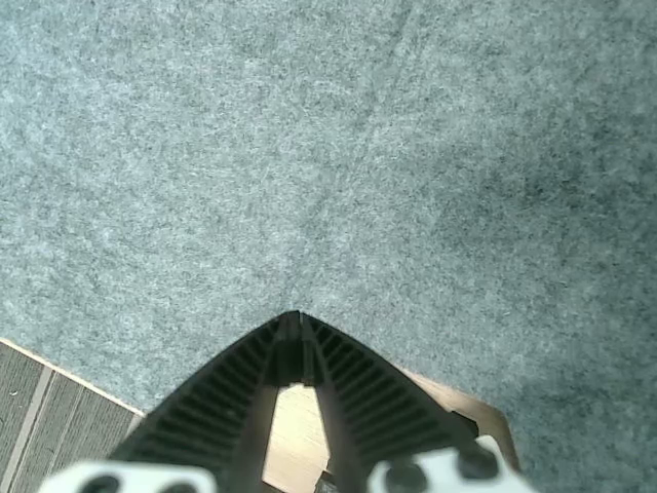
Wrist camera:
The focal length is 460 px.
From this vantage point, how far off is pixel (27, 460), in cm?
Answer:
107.4 cm
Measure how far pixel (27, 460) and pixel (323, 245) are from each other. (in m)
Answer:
1.199 m
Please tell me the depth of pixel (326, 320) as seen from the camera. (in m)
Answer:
0.238 m
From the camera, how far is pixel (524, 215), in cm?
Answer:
21.9 cm
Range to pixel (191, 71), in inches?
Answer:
9.1 in
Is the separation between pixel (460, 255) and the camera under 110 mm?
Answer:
nope
